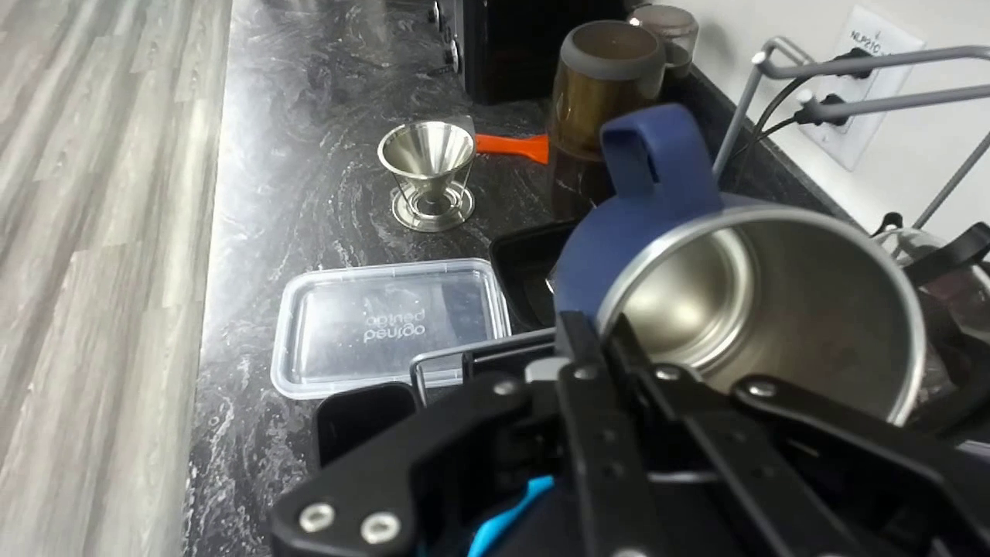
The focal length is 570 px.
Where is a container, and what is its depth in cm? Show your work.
Pixel: (390, 333)
Opposite edges: (273, 342), (504, 304)
Apparent span = √((504 − 273)² + (342 − 304)²) = 234 px
Physical span ≈ 22.2 cm
Depth = focal length × physical span / apparent span = 570 × 22.2 / 234 = 54.1 cm
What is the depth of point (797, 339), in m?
0.19
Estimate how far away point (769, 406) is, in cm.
11.5
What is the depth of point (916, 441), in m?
0.10
